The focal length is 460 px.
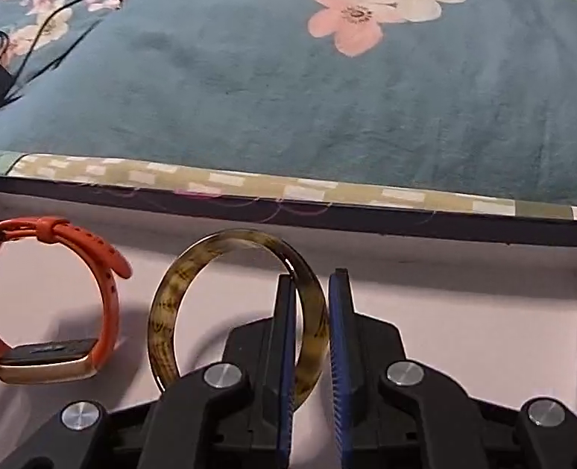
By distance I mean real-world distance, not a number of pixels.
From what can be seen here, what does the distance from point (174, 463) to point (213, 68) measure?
349 mm

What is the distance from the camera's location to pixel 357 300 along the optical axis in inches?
6.26

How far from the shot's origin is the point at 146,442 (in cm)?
6.3

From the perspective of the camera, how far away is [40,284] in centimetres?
20.0

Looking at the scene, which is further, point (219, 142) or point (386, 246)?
point (219, 142)

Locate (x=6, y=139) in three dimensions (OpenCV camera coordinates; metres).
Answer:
(-0.303, -0.092, 0.415)

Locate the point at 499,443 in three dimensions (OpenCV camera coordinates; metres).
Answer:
(0.034, 0.036, 0.065)

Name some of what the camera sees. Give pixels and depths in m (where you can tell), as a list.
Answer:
- tortoiseshell bangle (186,278)
- bed (380,76): 0.310 m

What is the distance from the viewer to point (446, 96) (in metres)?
0.292

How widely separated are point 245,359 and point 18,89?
62.7 centimetres

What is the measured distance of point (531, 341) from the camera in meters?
0.134

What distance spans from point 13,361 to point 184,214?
9.1 centimetres

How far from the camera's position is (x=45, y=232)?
159 mm

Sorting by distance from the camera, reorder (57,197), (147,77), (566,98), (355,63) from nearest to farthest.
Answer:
(57,197) → (566,98) → (355,63) → (147,77)

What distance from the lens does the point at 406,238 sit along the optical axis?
14.6 cm

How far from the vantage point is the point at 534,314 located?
0.138m

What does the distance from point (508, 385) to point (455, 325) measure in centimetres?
2.8

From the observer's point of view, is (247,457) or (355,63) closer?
(247,457)
